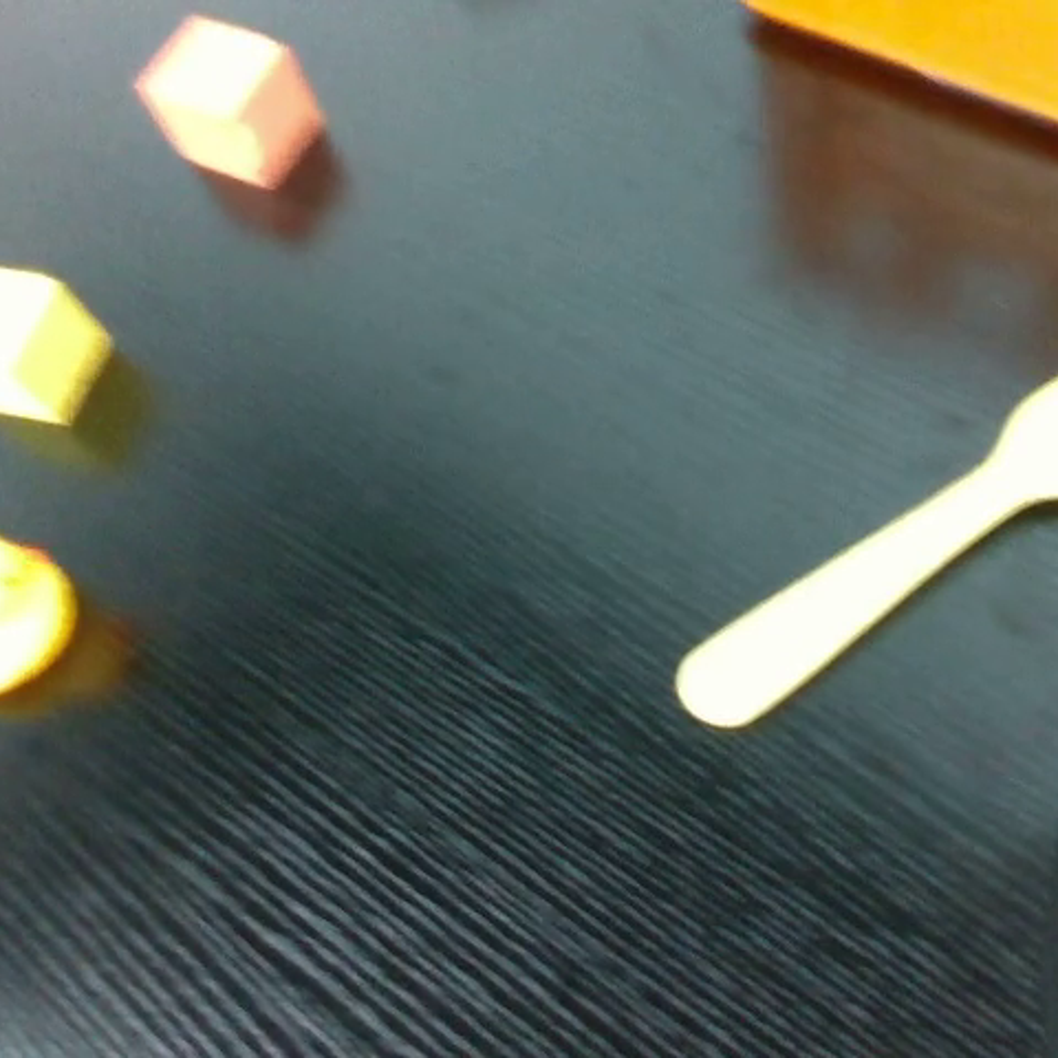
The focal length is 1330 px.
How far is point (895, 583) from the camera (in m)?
0.38
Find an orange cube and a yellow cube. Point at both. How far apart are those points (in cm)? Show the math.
Orange cube: pixel (228, 93), depth ≈ 46.4 cm
Yellow cube: pixel (7, 336), depth ≈ 43.0 cm
Offset across the image ≈ 10.8 cm
Depth offset = 46.4 − 43.0 = 3.4 cm
Distance = √(offset across the image² + depth offset²) = √(10.8² + 3.4²) = 11.3 cm
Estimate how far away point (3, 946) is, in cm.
37.8
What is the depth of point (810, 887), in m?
0.35
